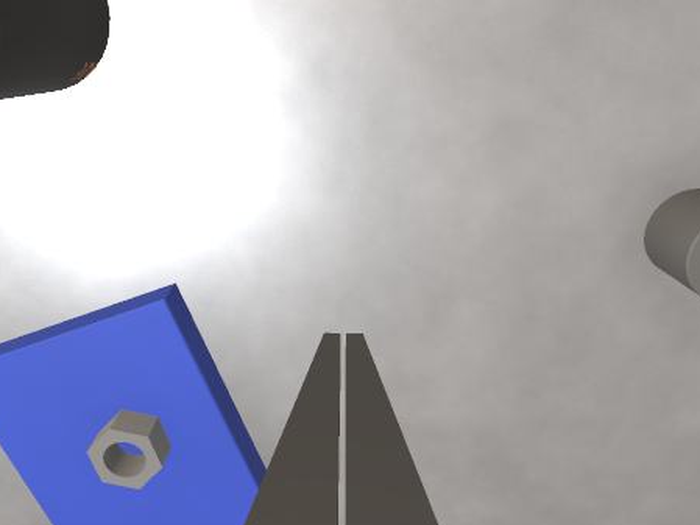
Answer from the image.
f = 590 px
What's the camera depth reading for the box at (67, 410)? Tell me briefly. Depth: 29.8 cm.
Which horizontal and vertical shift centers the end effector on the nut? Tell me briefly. You'd go 11.2 cm left and 13.4 cm down.
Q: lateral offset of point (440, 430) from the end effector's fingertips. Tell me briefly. Something like 5.4 cm right.
